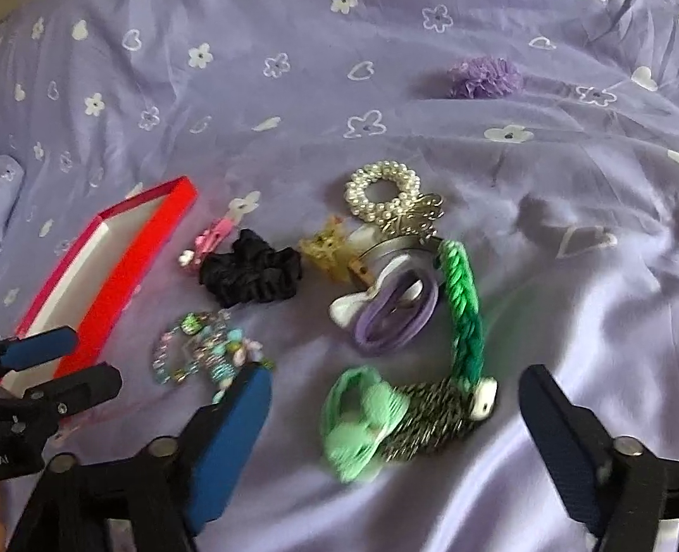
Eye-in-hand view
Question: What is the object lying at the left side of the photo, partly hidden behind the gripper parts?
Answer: An open box

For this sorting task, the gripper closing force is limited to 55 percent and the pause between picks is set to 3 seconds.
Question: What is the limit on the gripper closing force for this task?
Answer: The gripper closing force is limited to 55 percent.

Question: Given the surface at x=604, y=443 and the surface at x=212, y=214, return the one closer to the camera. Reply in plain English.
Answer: The surface at x=604, y=443 is closer to the camera.

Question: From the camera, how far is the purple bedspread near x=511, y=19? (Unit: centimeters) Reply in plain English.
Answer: It's about 41 centimetres away.

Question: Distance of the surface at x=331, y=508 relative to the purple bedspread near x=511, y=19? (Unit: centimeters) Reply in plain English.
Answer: I'd say 57 centimetres.

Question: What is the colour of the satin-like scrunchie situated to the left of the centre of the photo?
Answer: The scrunchie is black.

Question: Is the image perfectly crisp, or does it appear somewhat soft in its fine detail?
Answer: The image appears somewhat soft, with limited fine detail.

